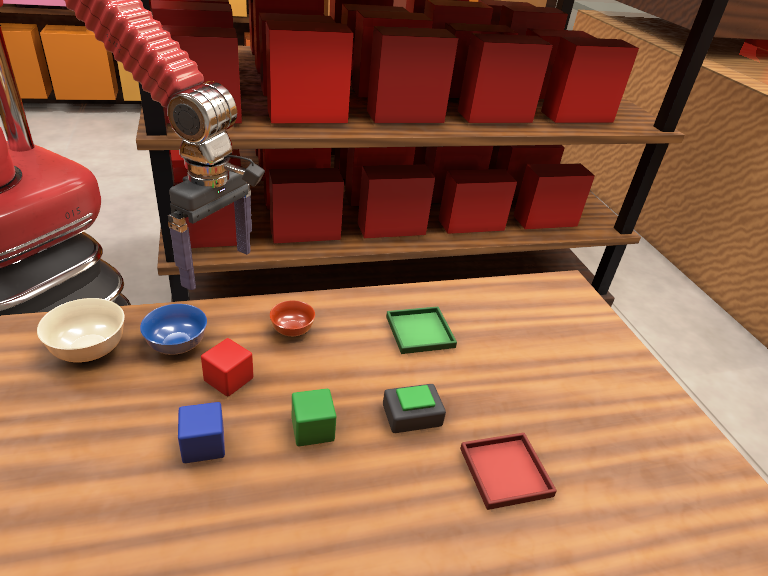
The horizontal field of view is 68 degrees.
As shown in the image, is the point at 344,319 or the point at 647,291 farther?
the point at 647,291

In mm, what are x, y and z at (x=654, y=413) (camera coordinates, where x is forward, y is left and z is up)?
(915, -431, -200)

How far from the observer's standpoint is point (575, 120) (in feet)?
6.100

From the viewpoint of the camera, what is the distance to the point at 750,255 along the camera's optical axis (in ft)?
7.836

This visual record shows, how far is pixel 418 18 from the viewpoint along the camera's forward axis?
5.821 feet

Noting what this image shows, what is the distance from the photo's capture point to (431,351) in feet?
3.217

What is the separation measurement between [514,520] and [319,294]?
20.82 inches

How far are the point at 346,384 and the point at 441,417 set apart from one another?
16.1 cm

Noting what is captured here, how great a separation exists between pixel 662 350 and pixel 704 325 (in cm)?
31.4

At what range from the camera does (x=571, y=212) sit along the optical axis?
209.1cm

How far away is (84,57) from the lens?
337.1cm

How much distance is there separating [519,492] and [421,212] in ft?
4.164

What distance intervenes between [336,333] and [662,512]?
55.4 cm

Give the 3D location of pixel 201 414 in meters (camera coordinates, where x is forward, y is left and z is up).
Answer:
(0.757, 0.241, -0.167)

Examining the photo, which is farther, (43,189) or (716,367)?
(716,367)

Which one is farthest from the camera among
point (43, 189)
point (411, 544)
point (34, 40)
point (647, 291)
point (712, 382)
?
point (34, 40)

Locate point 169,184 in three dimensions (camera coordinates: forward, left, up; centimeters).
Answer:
(158.4, 59.2, 28.6)

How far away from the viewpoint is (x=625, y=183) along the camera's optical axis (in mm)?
3091

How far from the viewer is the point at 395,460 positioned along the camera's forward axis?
0.795 metres

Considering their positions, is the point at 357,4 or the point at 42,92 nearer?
the point at 357,4

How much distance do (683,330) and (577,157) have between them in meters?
1.465

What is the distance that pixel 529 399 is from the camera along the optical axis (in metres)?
0.913

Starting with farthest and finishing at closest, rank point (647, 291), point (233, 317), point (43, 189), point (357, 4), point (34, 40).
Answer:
point (34, 40), point (647, 291), point (357, 4), point (43, 189), point (233, 317)
